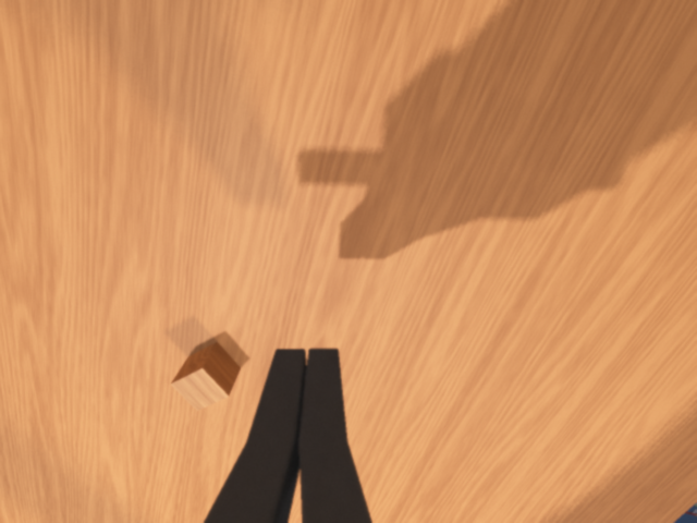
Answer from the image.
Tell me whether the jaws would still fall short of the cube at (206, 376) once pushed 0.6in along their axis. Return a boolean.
true
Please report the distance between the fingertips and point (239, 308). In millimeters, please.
I'd put it at 62mm.
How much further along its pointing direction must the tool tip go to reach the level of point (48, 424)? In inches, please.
About 2in.
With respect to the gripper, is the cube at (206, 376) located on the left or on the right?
My answer: left.
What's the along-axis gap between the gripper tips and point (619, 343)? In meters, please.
Still 0.04m.
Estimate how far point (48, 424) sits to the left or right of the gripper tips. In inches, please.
Close to 6in left.
